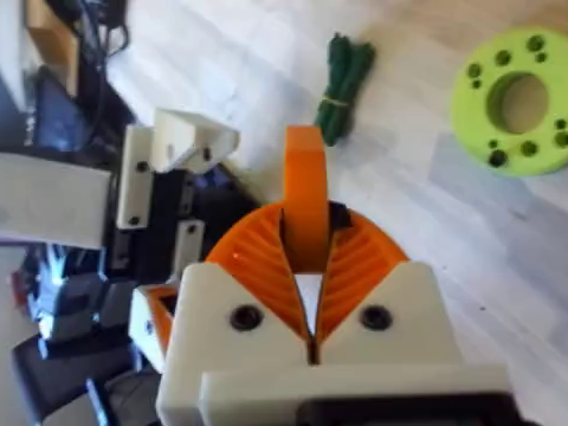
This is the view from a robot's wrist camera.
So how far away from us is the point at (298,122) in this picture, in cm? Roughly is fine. about 47 centimeters
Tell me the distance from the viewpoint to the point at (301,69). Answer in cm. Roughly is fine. about 46 centimeters
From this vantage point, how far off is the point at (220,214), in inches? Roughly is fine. about 20 inches
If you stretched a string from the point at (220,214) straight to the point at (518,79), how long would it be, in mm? about 337 millimeters
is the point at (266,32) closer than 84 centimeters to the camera yep
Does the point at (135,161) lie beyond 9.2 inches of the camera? yep
